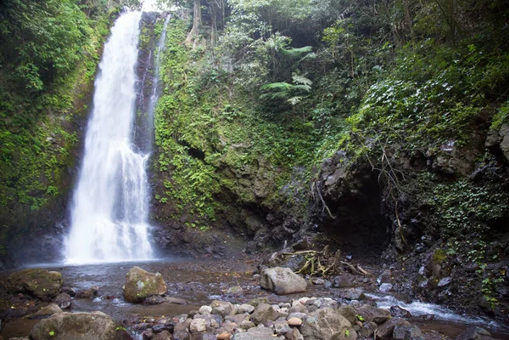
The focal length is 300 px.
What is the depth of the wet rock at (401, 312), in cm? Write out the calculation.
Edges: (389, 310), (410, 313)
True size ≈ 36.8 cm
Size in the image = sqrt((410 - 389)^2 + (313 - 310)^2) = 21 px
Distance = focal length * true size / size in the image = 300 * 36.8 / 21 = 525.7 cm
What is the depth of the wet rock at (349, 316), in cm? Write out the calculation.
Edges: (339, 307), (356, 323)
True size ≈ 34.8 cm
Size in the image = sqrt((356 - 339)^2 + (323 - 307)^2) = 23 px
Distance = focal length * true size / size in the image = 300 * 34.8 / 23 = 453.9 cm
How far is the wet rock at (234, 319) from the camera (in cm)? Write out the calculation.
Edges: (225, 320), (246, 317)
True size ≈ 35.5 cm
Size in the image = sqrt((246 - 225)^2 + (320 - 317)^2) = 21 px
Distance = focal length * true size / size in the image = 300 * 35.5 / 21 = 507.1 cm
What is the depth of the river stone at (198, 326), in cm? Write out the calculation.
Edges: (189, 325), (207, 325)
True size ≈ 26.9 cm
Size in the image = 207 - 189 = 18 px
Distance = focal length * true size / size in the image = 300 * 26.9 / 18 = 448.3 cm
